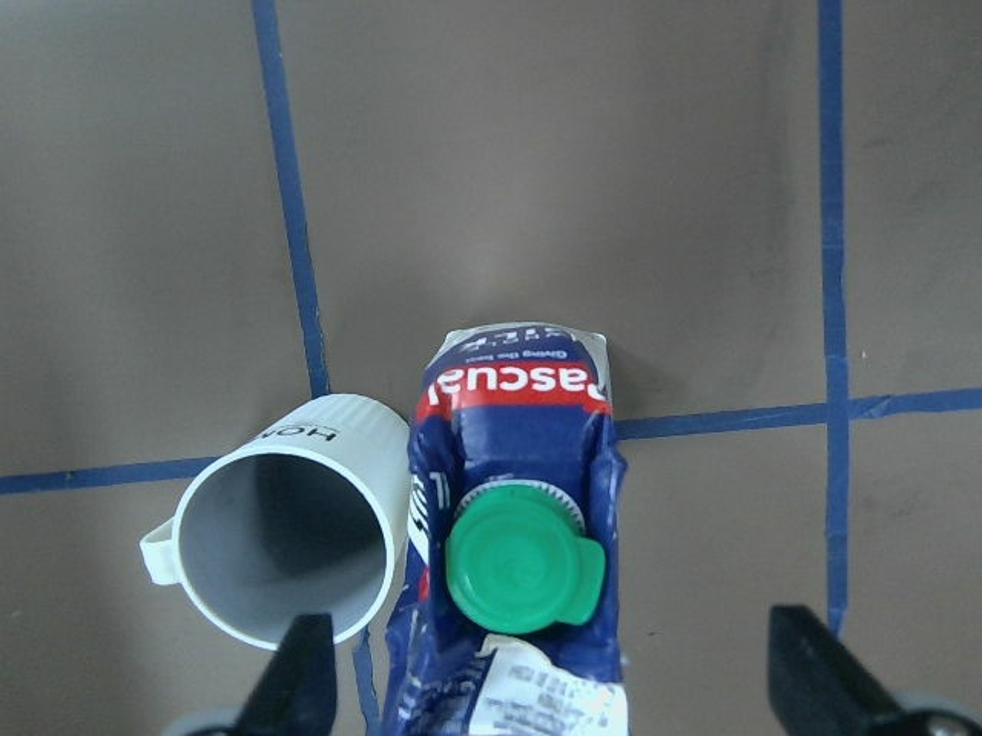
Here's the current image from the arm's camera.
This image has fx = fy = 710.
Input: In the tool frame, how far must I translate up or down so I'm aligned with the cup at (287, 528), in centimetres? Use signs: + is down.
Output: 3.9
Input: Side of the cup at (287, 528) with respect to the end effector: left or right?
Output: left
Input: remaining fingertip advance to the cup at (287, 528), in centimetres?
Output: 17.7
